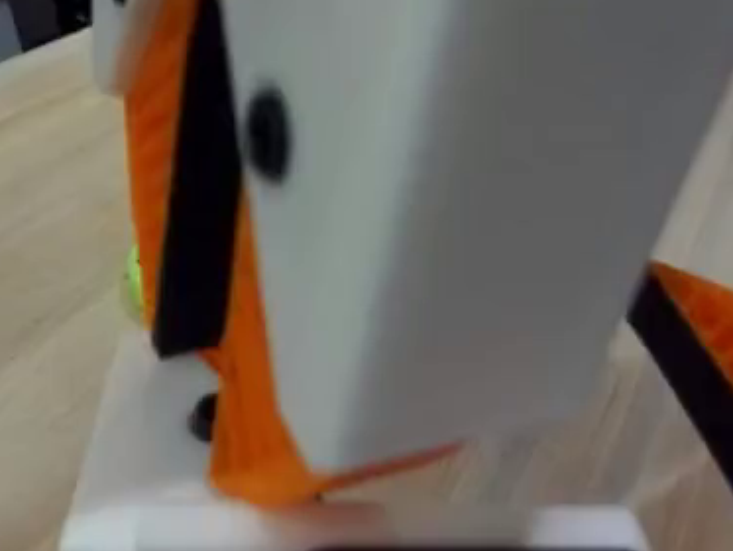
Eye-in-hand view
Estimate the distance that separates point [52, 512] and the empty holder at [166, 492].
around 8.5 inches
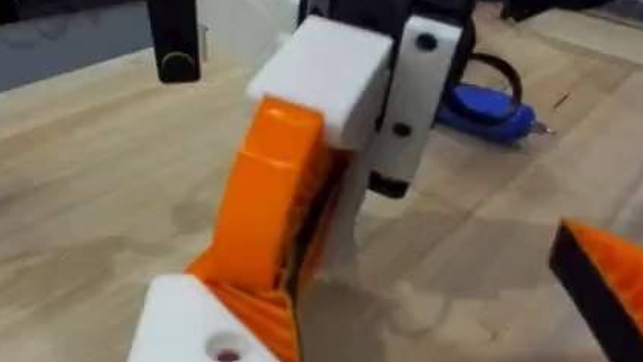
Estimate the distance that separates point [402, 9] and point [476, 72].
around 21.7 inches
